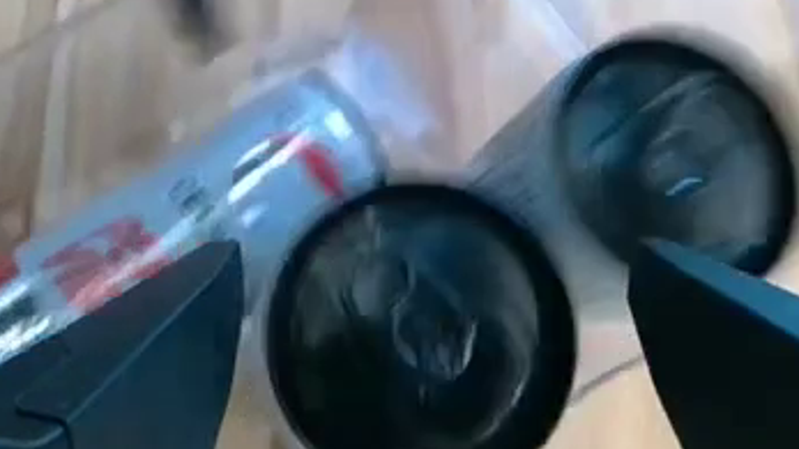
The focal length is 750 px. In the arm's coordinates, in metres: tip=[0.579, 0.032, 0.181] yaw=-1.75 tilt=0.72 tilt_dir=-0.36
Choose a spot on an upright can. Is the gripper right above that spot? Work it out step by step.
Upright can: at (417, 330)
Going straight down, the gripper lands at: (416, 289)
Error right in the picture ≈ 0.000 m
Error up in the picture ≈ -0.007 m
Picture right, in the arm's axes = (cos(yaw), sin(yaw)) = (cos(-1.75), sin(-1.75)) = (-0.178, -0.984)
Picture up, in the arm's axes = (-sin(yaw), cos(yaw)) = (0.984, -0.178)
Move = error right × picture right + error up × picture up = 0.000 × (-0.178, -0.984) + (-0.007) × (0.984, -0.178) = (-0.007, 0.001) m
Goal = tip + move = (0.579, 0.032) + (-0.007, 0.001) = (0.572, 0.033) m
Length of the move = √((-0.007)² + 0.001²) = 0.007 m
Lined up (within 0.02 m)? 0.007 < 0.02, so yes
